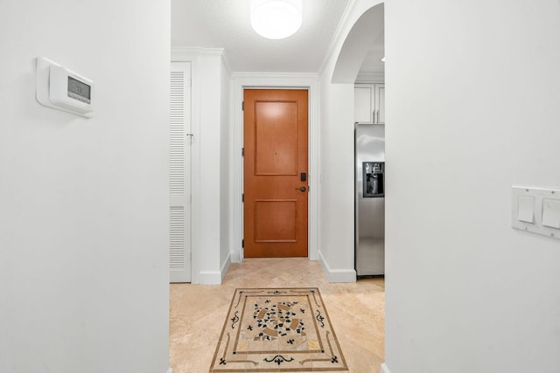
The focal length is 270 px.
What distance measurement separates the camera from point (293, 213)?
363 centimetres

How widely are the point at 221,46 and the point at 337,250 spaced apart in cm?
246

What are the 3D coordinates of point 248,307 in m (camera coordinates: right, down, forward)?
(-0.27, 1.04, 2.29)

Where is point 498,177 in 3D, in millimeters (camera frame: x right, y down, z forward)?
(603, -24, 735)

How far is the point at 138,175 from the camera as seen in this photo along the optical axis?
1.09 meters

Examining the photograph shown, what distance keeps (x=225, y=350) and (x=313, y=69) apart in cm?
312

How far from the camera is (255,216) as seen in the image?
361 centimetres

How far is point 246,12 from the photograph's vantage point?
2168mm

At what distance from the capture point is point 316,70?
3.39m

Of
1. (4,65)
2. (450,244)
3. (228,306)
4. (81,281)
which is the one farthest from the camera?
(228,306)

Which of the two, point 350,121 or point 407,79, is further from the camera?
point 350,121

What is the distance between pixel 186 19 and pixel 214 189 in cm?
157

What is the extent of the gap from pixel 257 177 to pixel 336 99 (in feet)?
4.69

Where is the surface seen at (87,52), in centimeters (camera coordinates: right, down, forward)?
(-58, -40, 80)

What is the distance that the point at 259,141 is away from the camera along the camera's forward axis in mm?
3582

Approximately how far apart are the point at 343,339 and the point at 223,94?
2.65 m

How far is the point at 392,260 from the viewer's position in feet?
4.57

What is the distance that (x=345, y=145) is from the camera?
2855 millimetres

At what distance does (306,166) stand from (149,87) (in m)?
2.63

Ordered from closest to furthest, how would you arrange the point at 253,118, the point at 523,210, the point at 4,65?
the point at 4,65 < the point at 523,210 < the point at 253,118

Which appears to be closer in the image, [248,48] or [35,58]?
[35,58]

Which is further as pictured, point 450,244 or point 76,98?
point 450,244

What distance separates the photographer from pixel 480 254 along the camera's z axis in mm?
800
